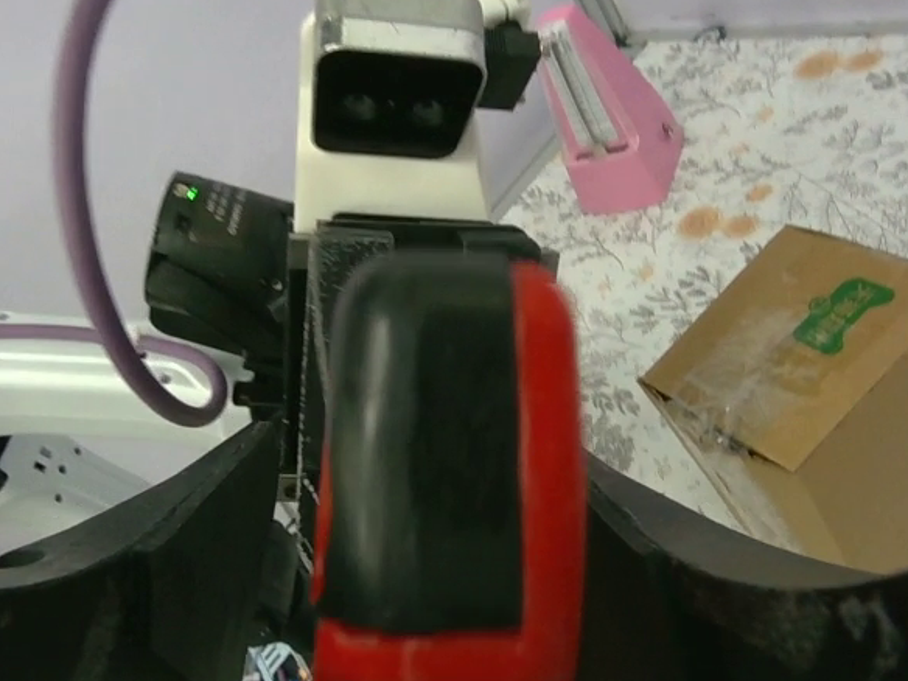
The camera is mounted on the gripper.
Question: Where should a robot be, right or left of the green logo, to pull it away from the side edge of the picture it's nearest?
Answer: left

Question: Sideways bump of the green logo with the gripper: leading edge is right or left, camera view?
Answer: right

